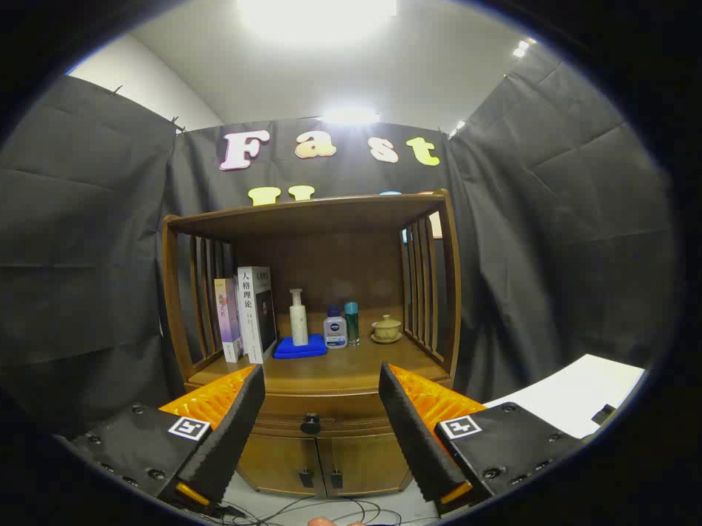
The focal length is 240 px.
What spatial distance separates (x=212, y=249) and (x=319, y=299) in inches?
13.96

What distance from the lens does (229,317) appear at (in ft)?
1.619

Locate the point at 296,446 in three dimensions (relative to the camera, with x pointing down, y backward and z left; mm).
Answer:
(401, -320, 90)

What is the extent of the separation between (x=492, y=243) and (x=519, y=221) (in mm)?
198

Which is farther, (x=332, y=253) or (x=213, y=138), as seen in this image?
(x=213, y=138)

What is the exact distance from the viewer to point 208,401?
0.255ft

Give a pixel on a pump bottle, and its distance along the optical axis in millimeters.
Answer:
(298, 317), 612 millimeters

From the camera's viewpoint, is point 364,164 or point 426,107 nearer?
point 364,164

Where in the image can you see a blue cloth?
(290, 351)

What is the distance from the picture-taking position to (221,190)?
1005 millimetres

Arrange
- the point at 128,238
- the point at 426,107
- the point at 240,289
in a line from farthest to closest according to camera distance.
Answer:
1. the point at 426,107
2. the point at 128,238
3. the point at 240,289

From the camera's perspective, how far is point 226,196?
3.322 ft

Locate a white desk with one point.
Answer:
(578, 392)

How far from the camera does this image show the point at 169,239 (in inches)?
14.85

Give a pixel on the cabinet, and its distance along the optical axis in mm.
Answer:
(320, 440), 332 mm

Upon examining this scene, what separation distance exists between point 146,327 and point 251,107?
7.623ft

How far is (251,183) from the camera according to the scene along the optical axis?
1.067 metres

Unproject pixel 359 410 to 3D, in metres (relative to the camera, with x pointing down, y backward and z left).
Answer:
(0.306, -0.362, -0.024)

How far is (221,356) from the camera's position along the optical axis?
0.516 m

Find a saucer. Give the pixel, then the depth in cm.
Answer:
(386, 339), 61.2 cm

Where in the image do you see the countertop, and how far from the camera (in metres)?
(357, 366), 0.483 metres

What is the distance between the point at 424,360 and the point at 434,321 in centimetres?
10.8

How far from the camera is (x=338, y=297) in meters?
0.723
